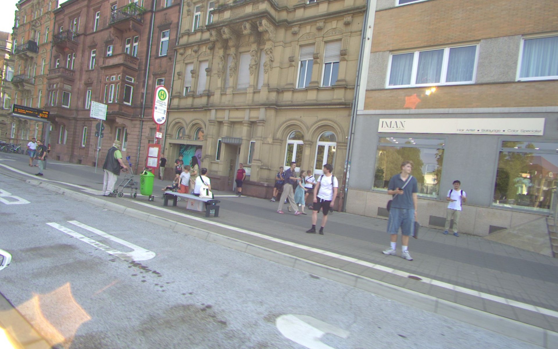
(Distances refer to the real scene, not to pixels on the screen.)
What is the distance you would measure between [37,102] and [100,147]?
1530cm

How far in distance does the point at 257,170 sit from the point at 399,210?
10.2m

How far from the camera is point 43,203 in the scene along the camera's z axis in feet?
24.6

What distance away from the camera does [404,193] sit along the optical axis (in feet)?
18.8

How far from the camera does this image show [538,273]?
19.7 ft

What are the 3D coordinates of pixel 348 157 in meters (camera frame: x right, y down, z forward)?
(3.11, -1.11, 13.12)

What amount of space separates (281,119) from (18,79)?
40.3 meters

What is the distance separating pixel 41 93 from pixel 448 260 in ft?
138

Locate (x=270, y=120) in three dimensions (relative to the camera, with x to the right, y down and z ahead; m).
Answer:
(-0.54, -3.14, 15.26)

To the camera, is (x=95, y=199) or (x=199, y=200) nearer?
(x=199, y=200)

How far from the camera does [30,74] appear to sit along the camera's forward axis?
3537cm

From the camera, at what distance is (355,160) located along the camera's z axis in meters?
13.0

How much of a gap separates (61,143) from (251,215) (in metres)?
29.4

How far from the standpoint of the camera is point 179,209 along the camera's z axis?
8.35m

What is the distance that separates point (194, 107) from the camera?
18949 mm

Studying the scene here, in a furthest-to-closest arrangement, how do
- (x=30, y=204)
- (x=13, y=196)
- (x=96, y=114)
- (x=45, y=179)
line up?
(x=96, y=114)
(x=45, y=179)
(x=13, y=196)
(x=30, y=204)

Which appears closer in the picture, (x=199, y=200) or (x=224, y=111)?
(x=199, y=200)

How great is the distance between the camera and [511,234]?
9489 millimetres

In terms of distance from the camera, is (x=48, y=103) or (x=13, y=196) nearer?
(x=13, y=196)

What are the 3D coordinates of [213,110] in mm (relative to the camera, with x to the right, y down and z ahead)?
(-4047, -4192, 17352)

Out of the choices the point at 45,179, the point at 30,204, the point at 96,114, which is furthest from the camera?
the point at 96,114

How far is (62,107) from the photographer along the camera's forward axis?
27.6 metres

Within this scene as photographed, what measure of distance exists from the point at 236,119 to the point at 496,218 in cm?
1287
